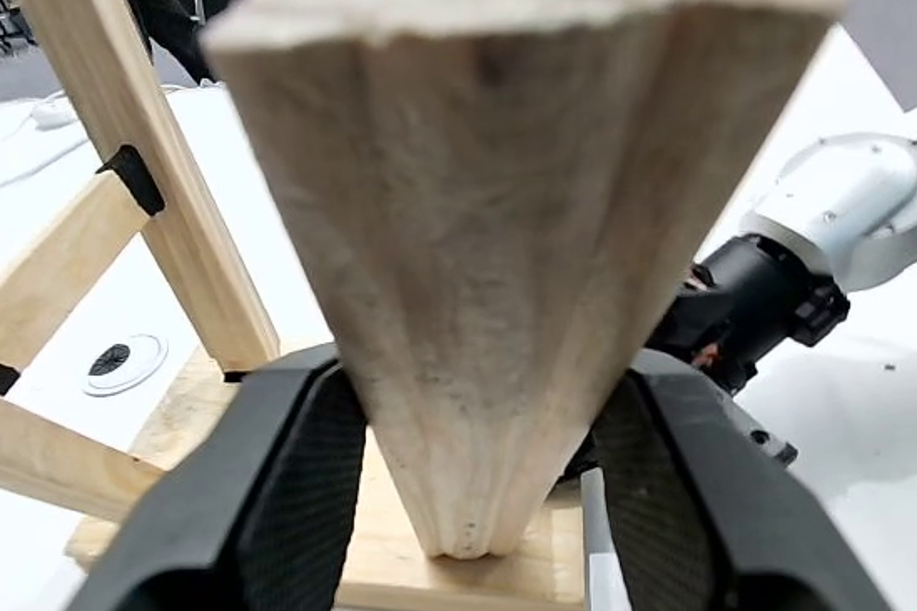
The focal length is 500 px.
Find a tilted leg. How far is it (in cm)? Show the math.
Pixel: (513, 181)
Edges: (316, 295), (799, 83)
Apparent size = √((799 - 316)² + (295 - 83)²) = 527 px
True size ≈ 5.1 cm
Distance from the camera = focal length × true size / apparent size = 500 × 5.1 / 527 = 4.8 cm
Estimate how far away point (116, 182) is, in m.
0.18
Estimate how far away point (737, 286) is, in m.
0.19
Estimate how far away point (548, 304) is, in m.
0.06
